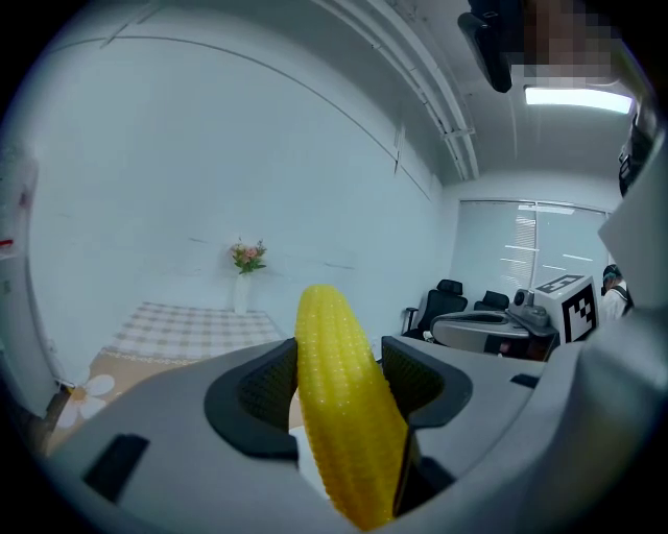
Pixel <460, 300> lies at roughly 157.5 centimeters from the camera.
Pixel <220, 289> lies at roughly 63.1 centimeters from the camera.
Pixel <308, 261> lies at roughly 88.8 centimeters from the camera.
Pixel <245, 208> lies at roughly 64.3 centimeters from the camera.
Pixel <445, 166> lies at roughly 194.6 centimeters from the camera.
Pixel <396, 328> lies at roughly 166.7 centimeters from the camera.
